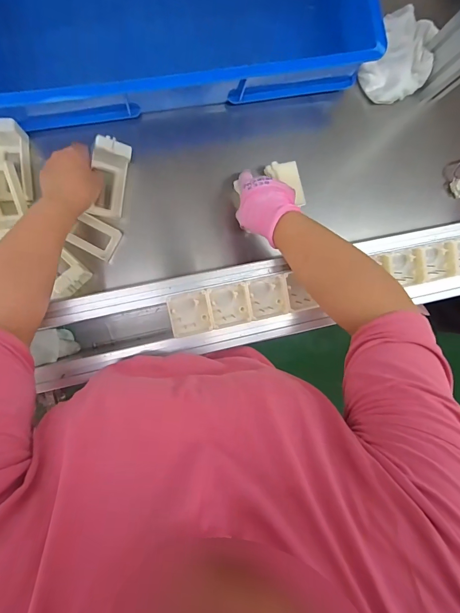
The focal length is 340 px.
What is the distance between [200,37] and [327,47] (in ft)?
0.70

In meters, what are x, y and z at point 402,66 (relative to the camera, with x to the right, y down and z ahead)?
(0.295, -0.410, 0.581)

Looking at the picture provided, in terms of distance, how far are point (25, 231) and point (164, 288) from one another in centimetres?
16.3

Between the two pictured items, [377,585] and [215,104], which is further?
[215,104]

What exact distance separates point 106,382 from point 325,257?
0.27 metres

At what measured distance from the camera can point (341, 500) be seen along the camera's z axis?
0.21 meters

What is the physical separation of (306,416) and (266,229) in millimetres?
248

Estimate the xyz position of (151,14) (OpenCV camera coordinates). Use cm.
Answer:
(-13.0, -48.2, 56.2)

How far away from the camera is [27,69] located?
1.679ft

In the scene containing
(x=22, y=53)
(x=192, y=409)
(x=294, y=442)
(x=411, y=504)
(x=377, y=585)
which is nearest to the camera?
(x=377, y=585)

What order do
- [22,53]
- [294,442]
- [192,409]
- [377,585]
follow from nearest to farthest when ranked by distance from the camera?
1. [377,585]
2. [294,442]
3. [192,409]
4. [22,53]

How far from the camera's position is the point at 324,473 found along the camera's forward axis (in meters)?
0.23

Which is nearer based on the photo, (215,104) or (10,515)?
(10,515)

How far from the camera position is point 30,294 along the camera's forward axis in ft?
1.15

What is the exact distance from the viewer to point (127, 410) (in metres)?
0.28

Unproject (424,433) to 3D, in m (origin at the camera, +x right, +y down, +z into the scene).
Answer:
(0.137, 0.090, 0.240)

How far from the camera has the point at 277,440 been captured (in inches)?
10.17

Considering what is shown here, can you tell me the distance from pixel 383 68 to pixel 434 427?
61.3 centimetres

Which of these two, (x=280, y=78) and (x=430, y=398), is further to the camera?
(x=280, y=78)

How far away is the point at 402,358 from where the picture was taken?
29.1cm

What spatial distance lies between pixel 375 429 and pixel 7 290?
0.35 metres

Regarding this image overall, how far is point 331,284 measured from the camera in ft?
1.29

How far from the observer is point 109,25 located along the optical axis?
0.55 metres
